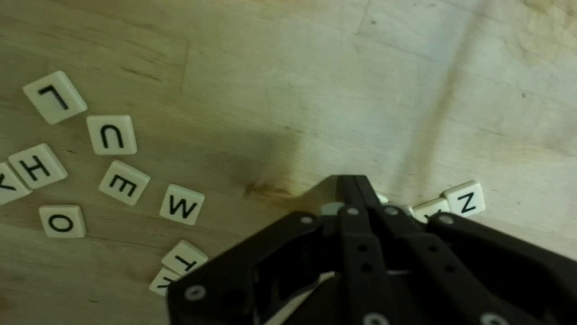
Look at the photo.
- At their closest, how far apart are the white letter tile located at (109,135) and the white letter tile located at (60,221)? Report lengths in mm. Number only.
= 34
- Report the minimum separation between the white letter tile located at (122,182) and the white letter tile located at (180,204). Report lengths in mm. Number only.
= 10
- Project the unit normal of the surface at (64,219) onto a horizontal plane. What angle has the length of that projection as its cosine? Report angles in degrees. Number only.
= 88
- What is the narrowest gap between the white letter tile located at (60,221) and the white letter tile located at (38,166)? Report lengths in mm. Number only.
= 12
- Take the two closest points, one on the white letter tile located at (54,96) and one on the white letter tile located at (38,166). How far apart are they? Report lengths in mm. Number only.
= 13
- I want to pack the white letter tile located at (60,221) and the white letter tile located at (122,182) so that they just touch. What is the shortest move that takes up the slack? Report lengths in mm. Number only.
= 17
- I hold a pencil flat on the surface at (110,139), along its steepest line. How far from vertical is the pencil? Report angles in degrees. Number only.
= 88
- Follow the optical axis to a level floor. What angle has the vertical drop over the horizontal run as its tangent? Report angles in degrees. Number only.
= 66
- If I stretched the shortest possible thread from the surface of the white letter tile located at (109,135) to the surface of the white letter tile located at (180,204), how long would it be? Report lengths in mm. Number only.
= 23
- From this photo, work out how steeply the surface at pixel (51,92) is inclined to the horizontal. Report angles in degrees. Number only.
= 4
